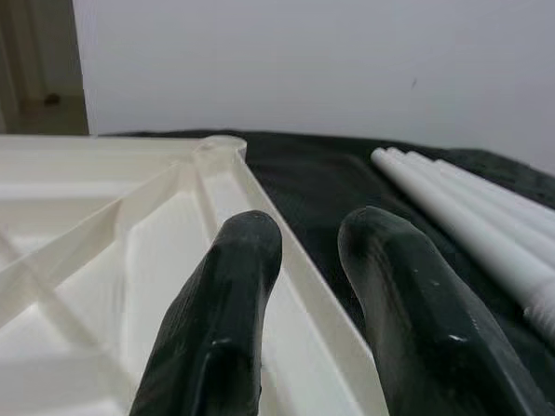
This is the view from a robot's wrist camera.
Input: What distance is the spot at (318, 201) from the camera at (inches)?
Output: ~17.0 inches
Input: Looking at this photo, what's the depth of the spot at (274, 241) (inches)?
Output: ~3.4 inches
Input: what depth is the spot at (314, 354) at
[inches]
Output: ~8.5 inches
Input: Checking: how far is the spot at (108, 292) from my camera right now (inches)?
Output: ~10.0 inches
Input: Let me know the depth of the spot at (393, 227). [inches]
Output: ~3.1 inches
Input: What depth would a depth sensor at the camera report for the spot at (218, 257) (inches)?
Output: ~2.9 inches
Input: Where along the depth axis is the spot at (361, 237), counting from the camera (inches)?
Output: ~3.3 inches
